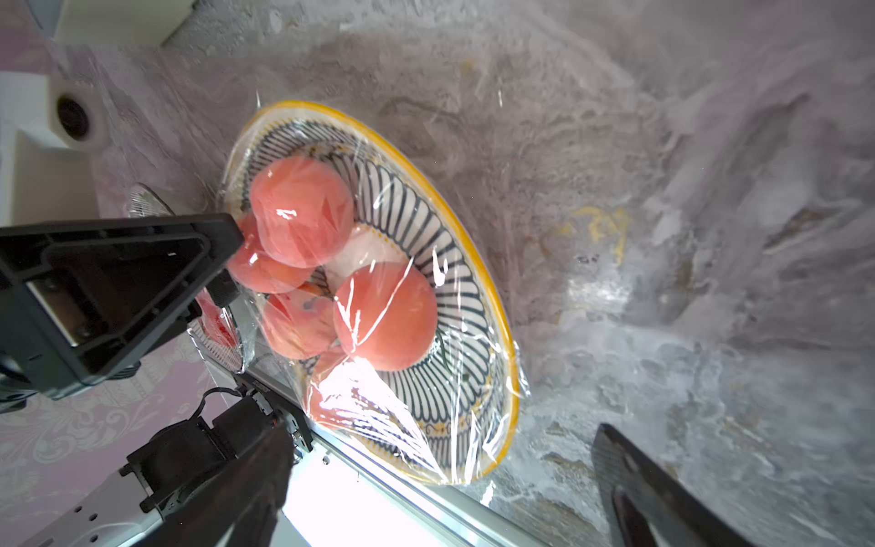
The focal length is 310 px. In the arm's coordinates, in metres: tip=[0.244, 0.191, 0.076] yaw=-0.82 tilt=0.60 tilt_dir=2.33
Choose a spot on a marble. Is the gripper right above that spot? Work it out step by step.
Marble: at (616, 142)
Going straight down, the gripper lands at: (520, 326)
Offset right in the picture ≈ 0.023 m
Offset up in the picture ≈ 0.077 m
Picture right, in the arm's axes = (cos(yaw), sin(yaw)) = (cos(-0.82), sin(-0.82)) = (0.682, -0.731)
Picture up, in the arm's axes = (-sin(yaw), cos(yaw)) = (0.731, 0.682)
Move = offset right × picture right + offset up × picture up = 0.023 × (0.682, -0.731) + 0.077 × (0.731, 0.682) = (0.072, 0.036) m
Goal = tip + move = (0.244, 0.191) + (0.072, 0.036) = (0.316, 0.227) m
Distance to move = √(0.072² + 0.036²) = 0.080 m
Lined up (within 0.02 m)? 0.080 ≥ 0.02, so no
